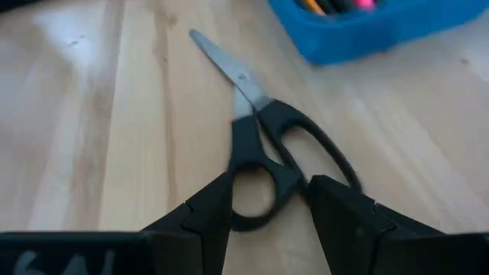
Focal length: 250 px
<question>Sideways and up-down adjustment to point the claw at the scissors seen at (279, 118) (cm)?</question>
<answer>0.9 cm right; 1.5 cm up.</answer>
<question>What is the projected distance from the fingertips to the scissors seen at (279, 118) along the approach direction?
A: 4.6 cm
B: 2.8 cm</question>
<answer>A</answer>
